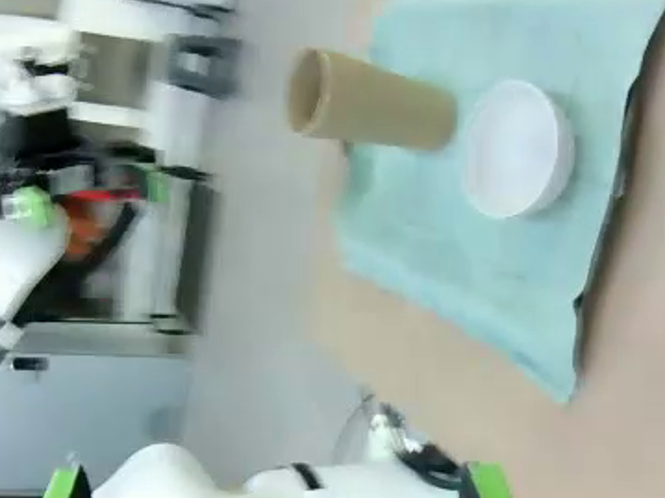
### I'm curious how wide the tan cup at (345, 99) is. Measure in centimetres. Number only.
7.2

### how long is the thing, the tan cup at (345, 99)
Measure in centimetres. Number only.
16.7

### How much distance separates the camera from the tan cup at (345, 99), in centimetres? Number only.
58.7

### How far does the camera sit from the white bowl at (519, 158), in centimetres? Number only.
53.0

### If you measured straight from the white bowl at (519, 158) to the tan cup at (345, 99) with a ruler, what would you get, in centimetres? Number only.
16.5

